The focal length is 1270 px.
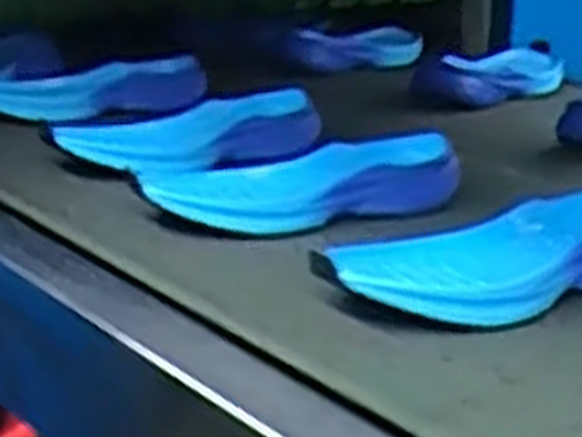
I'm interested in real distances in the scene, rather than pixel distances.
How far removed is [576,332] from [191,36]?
651 millimetres

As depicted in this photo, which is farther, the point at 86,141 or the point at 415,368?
the point at 86,141

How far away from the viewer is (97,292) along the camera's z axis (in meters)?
0.66

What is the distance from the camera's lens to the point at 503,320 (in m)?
0.65

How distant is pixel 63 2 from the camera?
3.577 feet

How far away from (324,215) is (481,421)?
0.27 metres

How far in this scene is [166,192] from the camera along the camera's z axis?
773 mm

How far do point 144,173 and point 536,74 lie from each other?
20.78 inches

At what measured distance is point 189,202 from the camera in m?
0.77

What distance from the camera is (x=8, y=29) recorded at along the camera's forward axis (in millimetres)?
1073

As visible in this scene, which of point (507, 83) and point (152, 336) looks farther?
point (507, 83)

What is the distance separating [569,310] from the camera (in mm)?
666

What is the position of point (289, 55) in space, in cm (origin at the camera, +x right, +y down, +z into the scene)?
(-0.2, -16.2, 125.9)

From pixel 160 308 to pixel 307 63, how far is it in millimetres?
660

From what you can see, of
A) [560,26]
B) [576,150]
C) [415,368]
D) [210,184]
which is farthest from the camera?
[560,26]

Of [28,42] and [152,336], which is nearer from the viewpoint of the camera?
[152,336]

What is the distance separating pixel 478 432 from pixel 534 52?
78.0 centimetres

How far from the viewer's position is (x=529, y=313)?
65.7 cm

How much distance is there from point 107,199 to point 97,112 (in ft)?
0.68

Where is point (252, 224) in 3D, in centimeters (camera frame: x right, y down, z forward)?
(-2.3, 0.4, 77.0)

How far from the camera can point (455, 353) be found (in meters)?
0.61

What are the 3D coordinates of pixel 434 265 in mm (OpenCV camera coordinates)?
(76, 25, 675)

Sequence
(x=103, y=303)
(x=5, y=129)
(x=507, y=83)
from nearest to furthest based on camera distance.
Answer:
1. (x=103, y=303)
2. (x=5, y=129)
3. (x=507, y=83)
